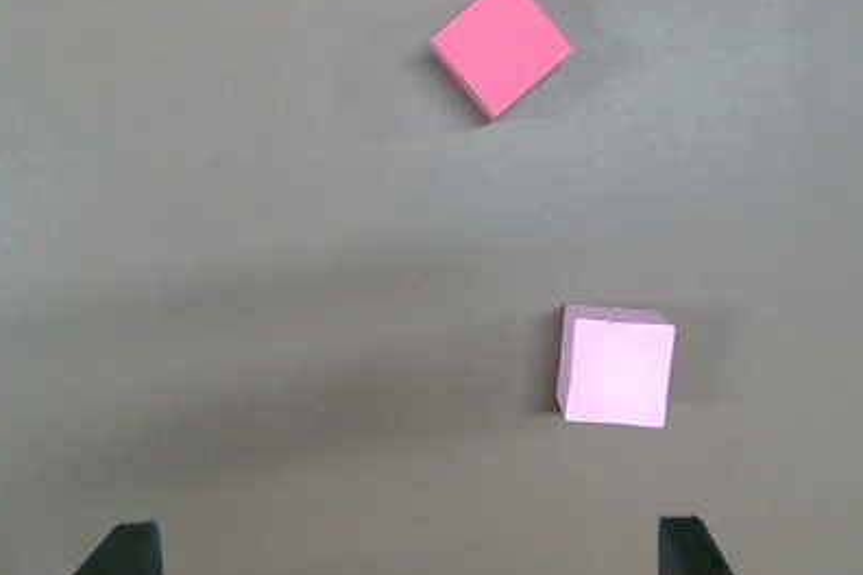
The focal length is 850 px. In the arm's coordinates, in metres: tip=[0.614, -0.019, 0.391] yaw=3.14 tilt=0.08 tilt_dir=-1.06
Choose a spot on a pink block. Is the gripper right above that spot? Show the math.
Pink block: at (617, 366)
Spot straight below the gripper: (470, 284)
Gap right in the image ~ 0.088 m
Gap up in the image ~ -0.044 m
Image right, in the arm's axes = (cos(yaw), sin(yaw)) = (cos(3.14), sin(3.14)) = (-1.000, 0.002)
Image up, in the arm's axes = (-sin(yaw), cos(yaw)) = (-0.002, -1.000)
Move = gap right * image right + gap up * image up = 0.088 * (-1.000, 0.002) + (-0.044) * (-0.002, -1.000) = (-0.088, 0.044) m
Goal = tip + move = (0.614, -0.019) + (-0.088, 0.044) = (0.526, 0.025) m
Length of the move = sqrt((-0.088)**2 + 0.044**2) = 0.098 m
Lined up (within 0.02 m)? 0.098 >= 0.02, so no
